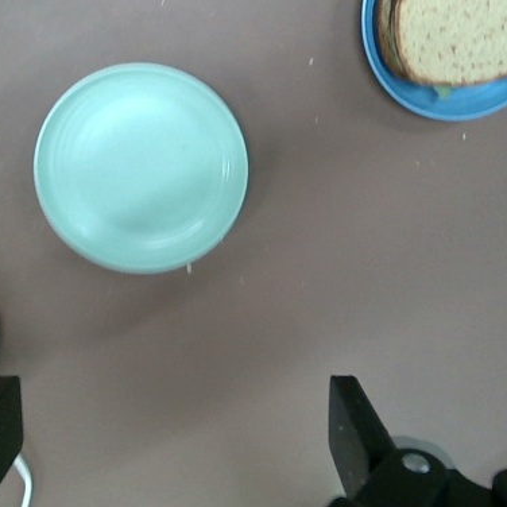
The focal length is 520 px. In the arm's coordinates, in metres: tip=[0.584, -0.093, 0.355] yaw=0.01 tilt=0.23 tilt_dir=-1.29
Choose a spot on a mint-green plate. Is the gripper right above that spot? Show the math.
Mint-green plate: pixel (139, 166)
Going straight down, the gripper lands at: (175, 142)
Error right in the picture ≈ -0.036 m
Error up in the picture ≈ -0.023 m
Picture right, in the arm's axes = (cos(yaw), sin(yaw)) = (cos(0.01), sin(0.01)) = (1.000, 0.010)
Picture up, in the arm's axes = (-sin(yaw), cos(yaw)) = (-0.010, 1.000)
Move = error right × picture right + error up × picture up = -0.036 × (1.000, 0.010) + (-0.023) × (-0.010, 1.000) = (-0.036, -0.023) m
Target = tip + move = (0.584, -0.093) + (-0.036, -0.023) = (0.548, -0.116) m
Length of the move = √((-0.036)² + (-0.023)²) = 0.043 m
Lined up (within 0.02 m)? 0.043 ≥ 0.02, so no
